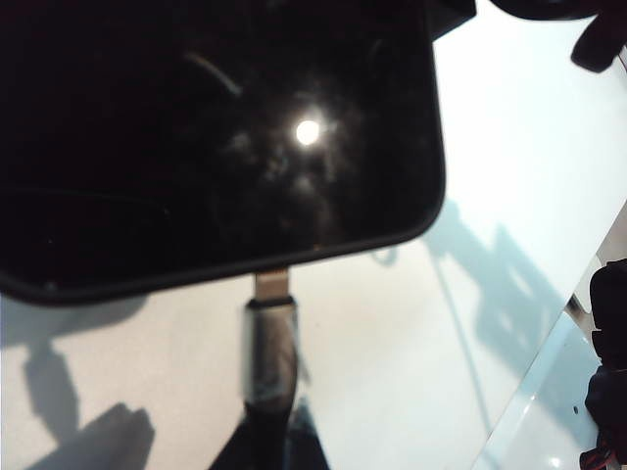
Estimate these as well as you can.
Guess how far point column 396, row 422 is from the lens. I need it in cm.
21.0
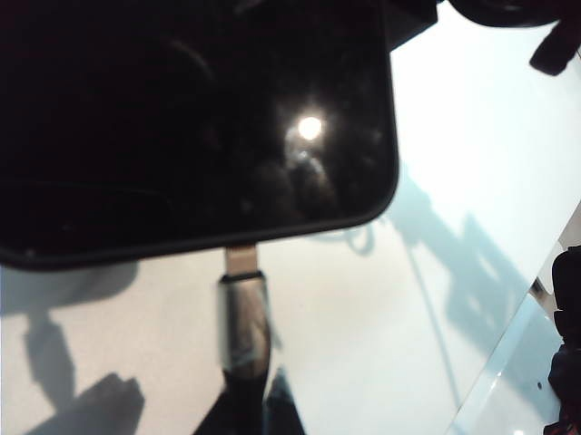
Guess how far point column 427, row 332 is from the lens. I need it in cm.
25.4
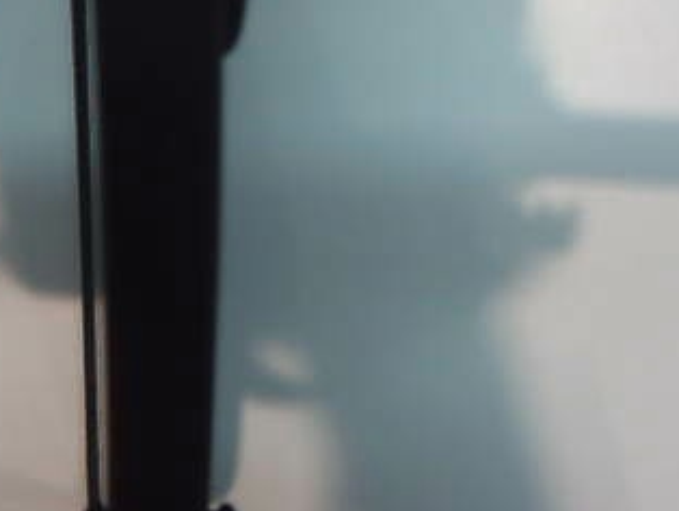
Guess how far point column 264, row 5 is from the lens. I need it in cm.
14.6
